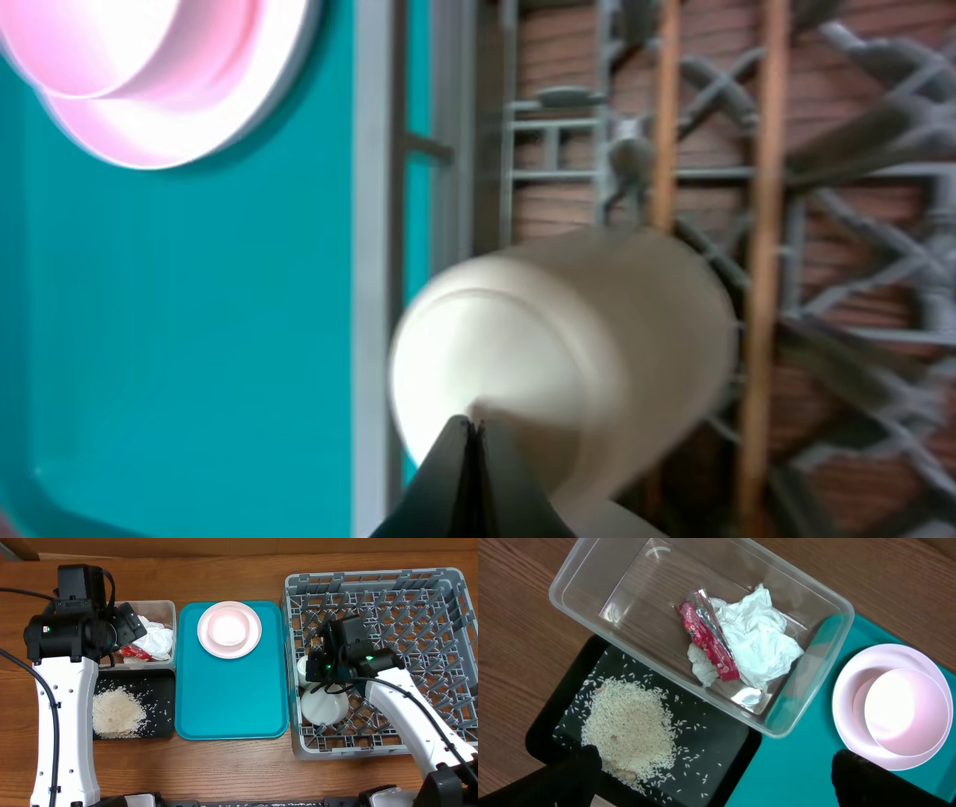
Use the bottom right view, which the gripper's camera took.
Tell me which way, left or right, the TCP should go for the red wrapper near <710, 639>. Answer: Left.
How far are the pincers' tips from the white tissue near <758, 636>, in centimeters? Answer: 27.0 cm.
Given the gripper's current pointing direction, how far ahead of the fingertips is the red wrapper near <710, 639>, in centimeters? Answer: 23.9 cm.
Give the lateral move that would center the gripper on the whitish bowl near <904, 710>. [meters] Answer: 0.288 m right.
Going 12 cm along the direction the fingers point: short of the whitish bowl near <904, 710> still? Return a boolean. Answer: True
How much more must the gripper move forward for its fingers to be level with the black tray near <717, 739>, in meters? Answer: 0.210 m.
